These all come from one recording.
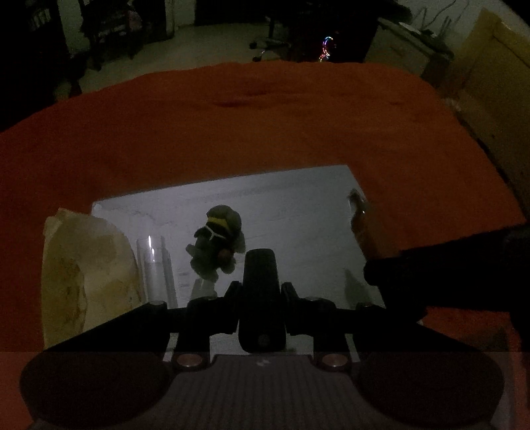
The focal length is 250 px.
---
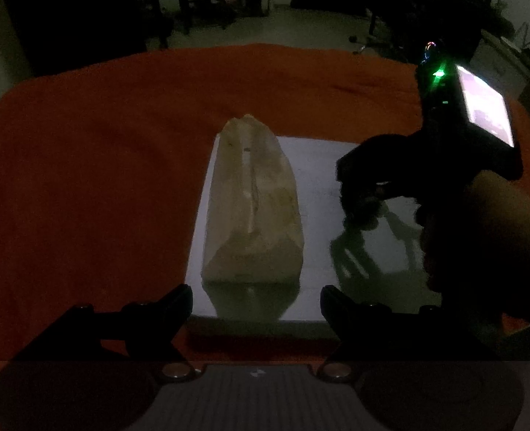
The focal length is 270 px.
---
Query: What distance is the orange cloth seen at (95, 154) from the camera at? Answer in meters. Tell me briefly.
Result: 0.390 metres or so.
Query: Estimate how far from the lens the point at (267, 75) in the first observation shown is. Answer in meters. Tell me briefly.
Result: Estimated at 0.505 metres.
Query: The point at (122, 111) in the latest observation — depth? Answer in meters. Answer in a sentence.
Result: It's roughly 0.456 metres from the lens.
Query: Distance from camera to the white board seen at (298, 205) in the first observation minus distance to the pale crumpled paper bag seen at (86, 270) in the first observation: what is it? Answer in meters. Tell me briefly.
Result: 0.126 metres behind.
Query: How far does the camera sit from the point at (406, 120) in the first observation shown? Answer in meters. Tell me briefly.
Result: Roughly 0.496 metres.
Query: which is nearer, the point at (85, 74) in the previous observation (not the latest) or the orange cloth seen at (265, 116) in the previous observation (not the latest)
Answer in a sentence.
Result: It's the orange cloth seen at (265, 116) in the previous observation (not the latest).
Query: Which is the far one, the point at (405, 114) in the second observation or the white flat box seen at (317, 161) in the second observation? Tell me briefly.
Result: Probably the point at (405, 114) in the second observation.
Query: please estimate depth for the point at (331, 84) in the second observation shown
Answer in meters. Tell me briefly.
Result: Close to 0.517 metres.
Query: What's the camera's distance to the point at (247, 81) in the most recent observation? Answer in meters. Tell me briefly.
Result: Depth: 0.512 metres.
